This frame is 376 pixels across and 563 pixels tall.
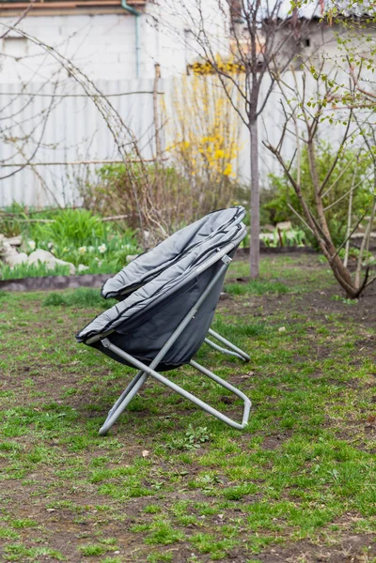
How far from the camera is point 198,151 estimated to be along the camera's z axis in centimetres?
1016

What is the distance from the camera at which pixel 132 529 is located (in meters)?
2.83

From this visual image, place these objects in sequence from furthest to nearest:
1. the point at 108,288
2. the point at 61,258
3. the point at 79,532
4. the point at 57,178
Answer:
the point at 57,178
the point at 61,258
the point at 108,288
the point at 79,532

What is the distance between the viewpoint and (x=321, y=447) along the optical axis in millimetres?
3510

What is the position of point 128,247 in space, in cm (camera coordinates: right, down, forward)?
(-68, -39, 896)

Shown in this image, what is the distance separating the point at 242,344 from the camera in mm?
5367

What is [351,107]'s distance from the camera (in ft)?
13.0

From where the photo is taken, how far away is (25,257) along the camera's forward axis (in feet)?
29.1

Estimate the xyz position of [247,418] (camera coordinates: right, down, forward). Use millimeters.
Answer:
(300, 693, 3951)

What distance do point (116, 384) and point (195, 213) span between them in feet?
17.4

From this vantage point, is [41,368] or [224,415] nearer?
[224,415]

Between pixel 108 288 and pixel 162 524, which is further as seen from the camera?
pixel 108 288

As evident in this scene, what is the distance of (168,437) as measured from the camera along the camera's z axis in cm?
378

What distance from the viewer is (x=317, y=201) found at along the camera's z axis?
637 centimetres

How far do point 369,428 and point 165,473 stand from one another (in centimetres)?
105

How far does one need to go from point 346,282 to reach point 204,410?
295 centimetres

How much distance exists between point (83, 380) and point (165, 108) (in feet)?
22.7

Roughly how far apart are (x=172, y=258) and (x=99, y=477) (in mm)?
1768

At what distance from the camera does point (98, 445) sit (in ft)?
12.2

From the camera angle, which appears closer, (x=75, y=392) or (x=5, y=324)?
(x=75, y=392)

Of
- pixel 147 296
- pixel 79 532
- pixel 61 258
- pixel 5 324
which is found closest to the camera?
pixel 79 532

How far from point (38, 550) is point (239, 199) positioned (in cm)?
894

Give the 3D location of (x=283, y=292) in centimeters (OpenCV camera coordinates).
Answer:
(87, 10, 717)
